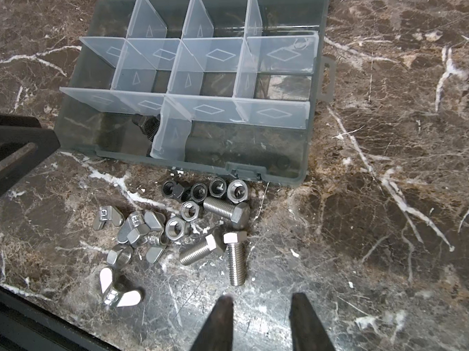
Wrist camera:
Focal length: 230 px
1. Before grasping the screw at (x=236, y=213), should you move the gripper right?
No
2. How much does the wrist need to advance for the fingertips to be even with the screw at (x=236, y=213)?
12.8 cm
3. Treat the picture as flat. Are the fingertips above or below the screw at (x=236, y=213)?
Below
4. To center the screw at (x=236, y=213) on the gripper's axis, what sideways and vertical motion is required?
Left: 2.3 cm and down: 4.9 cm
